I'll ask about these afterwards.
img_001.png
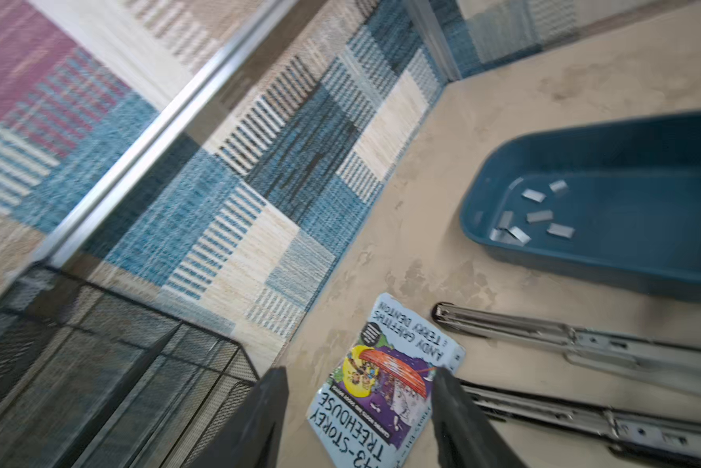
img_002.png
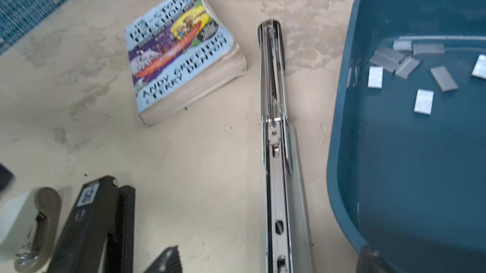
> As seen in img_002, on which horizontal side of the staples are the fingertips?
left
